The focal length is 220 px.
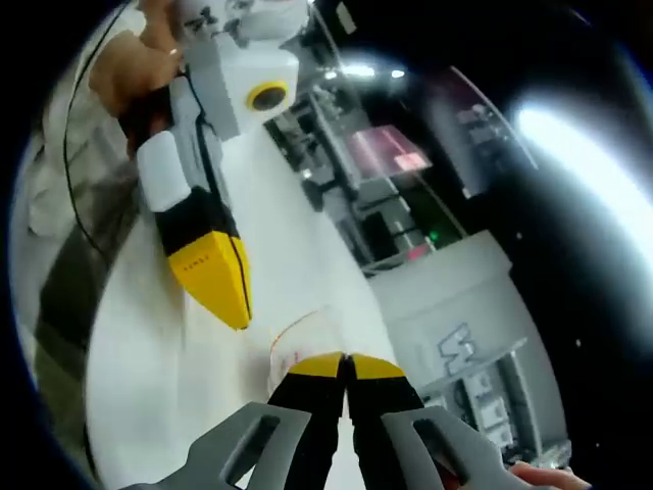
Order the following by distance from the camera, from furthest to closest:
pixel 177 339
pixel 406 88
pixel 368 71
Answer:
pixel 368 71
pixel 406 88
pixel 177 339

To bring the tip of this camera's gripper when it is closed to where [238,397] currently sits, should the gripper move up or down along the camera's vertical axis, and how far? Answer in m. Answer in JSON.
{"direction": "down", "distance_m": 0.042}

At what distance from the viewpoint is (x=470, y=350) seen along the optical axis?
2.350 metres

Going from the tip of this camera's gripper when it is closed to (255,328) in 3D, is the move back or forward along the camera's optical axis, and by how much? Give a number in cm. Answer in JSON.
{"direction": "forward", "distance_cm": 4.3}

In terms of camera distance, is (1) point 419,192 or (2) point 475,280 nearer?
(2) point 475,280

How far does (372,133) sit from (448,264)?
269.9 cm

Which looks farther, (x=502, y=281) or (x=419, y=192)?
(x=419, y=192)

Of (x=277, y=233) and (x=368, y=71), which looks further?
(x=368, y=71)

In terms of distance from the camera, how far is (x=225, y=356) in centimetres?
12.3

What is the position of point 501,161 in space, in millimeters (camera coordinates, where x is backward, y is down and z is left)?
(-536, -317, -549)

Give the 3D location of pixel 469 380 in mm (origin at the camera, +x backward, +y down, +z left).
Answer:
(-1764, 1368, -1415)

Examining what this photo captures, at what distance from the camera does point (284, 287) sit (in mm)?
252

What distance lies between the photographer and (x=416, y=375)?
8.065 ft

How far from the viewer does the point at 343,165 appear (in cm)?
56.4

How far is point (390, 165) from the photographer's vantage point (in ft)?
2.073

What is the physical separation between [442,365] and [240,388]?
3.035 meters

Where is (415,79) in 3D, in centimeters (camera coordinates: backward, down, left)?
(-63.1, -72.2, -31.0)

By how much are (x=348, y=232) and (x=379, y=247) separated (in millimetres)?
854

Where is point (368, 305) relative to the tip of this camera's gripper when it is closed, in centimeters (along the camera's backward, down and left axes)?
(-69.3, 14.1, -10.0)

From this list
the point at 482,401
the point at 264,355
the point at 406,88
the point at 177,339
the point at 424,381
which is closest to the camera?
the point at 177,339

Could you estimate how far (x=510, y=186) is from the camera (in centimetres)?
218.1

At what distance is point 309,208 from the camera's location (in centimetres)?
53.0

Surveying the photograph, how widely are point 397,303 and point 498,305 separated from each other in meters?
1.557

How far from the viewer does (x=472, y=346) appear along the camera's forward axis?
2.363 m

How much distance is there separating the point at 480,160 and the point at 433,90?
35.9 cm

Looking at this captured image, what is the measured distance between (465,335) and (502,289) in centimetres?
91.1

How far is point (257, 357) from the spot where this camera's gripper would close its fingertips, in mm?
88
